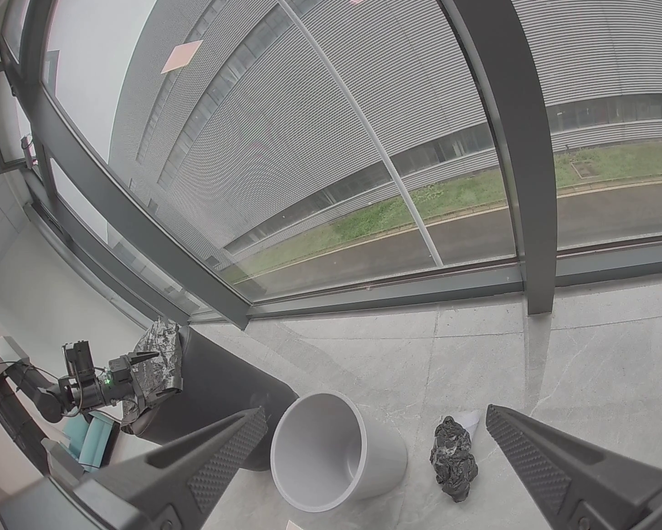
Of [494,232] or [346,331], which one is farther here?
[346,331]

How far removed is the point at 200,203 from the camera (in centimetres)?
87.8

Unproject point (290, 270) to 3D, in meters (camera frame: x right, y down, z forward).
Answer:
(-0.171, 0.023, 1.003)

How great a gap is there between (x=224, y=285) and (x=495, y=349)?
1352mm

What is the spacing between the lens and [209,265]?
1.246m

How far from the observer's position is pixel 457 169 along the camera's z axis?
45.0 centimetres

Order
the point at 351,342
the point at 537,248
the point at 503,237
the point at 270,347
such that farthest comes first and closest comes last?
1. the point at 270,347
2. the point at 351,342
3. the point at 503,237
4. the point at 537,248

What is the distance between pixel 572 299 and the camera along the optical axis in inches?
15.32

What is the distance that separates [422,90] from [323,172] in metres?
0.302

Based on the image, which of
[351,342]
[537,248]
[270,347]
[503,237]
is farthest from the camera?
[270,347]

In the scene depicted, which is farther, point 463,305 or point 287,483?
point 463,305

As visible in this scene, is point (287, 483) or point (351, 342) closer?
point (287, 483)

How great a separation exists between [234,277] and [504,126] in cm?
127.4

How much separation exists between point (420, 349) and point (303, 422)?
0.366 metres

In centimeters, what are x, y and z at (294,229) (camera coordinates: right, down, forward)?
(-12.5, -11.8, 80.3)

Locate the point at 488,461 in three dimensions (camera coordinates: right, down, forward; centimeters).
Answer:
(30.4, 39.3, 30.6)

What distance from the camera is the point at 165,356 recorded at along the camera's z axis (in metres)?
0.457

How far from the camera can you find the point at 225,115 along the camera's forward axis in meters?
0.564

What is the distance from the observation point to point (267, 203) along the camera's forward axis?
0.755m

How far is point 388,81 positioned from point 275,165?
36.1 cm

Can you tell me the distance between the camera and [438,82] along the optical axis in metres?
0.345

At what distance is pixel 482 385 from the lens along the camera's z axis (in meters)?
0.425

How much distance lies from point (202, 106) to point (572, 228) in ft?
3.296
